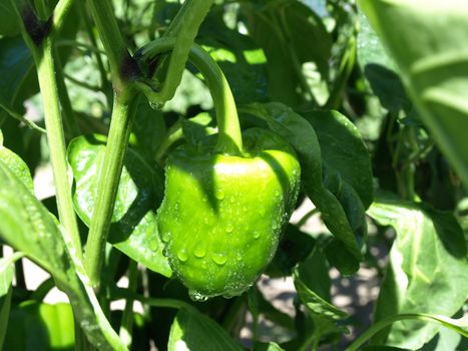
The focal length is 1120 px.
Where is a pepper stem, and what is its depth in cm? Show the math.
Pixel: (214, 87)
Opposite edges: (158, 39), (242, 150)
Span in the image = √((242 - 158)² + (150 - 39)²) = 139 px
Actual span ≈ 6.6 cm
Distance from the camera = focal length × actual span / span in the image = 1120 × 6.6 / 139 = 53.2 cm
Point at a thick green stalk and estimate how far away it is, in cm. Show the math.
Pixel: (57, 142)
Opposite edges: (45, 38), (79, 259)
Span in the image = √((79 - 45)² + (259 - 38)²) = 224 px
Actual span ≈ 10.8 cm
Distance from the camera = focal length × actual span / span in the image = 1120 × 10.8 / 224 = 54.0 cm
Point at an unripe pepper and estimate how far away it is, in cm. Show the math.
Pixel: (224, 195)
Opposite edges: (208, 54), (228, 295)
Span in the image = √((228 - 208)² + (295 - 54)²) = 242 px
Actual span ≈ 11.7 cm
Distance from the camera = focal length × actual span / span in the image = 1120 × 11.7 / 242 = 54.1 cm
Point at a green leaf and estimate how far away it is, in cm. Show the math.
Pixel: (318, 187)
Opposite edges: (276, 102), (358, 267)
Span in the image = √((358 - 276)² + (267 - 102)²) = 184 px
Actual span ≈ 9.5 cm
Distance from the camera = focal length × actual span / span in the image = 1120 × 9.5 / 184 = 57.8 cm
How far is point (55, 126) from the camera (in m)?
0.54
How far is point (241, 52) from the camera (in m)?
0.69
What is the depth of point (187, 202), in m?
0.54
